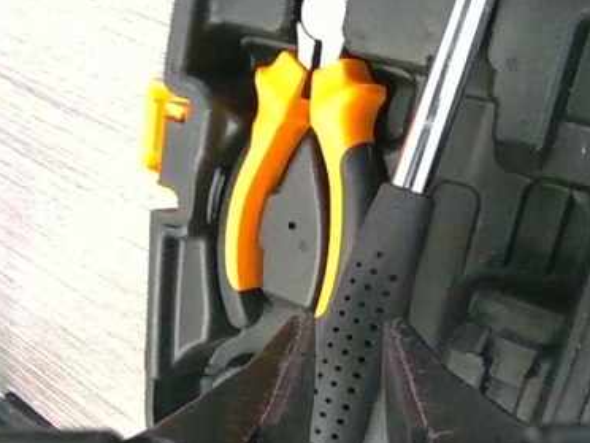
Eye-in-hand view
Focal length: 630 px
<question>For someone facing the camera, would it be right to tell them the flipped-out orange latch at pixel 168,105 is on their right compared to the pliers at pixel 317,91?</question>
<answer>yes</answer>
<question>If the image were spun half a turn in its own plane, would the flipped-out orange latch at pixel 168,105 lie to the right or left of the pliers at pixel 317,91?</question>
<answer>right</answer>
